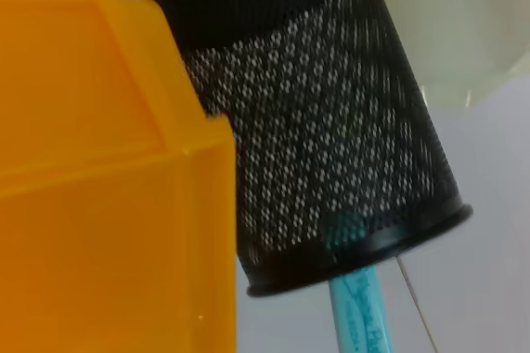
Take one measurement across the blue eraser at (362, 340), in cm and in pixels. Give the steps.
Real size ≈ 1.5 cm
Edge pixels: (339, 345), (389, 335)
Size in pixels = √((389 - 339)² + (345 - 335)²) = 51 px
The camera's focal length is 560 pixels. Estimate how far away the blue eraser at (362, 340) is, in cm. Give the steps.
Distance from the camera = focal length × real size / size in pixels = 560 × 1.5 / 51 = 16.5 cm
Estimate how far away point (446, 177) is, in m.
0.179
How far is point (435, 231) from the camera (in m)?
0.165
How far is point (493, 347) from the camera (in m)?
0.552
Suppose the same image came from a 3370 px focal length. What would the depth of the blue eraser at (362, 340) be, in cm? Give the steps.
Distance from the camera = focal length × real size / size in pixels = 3370 × 1.5 / 51 = 99.1 cm
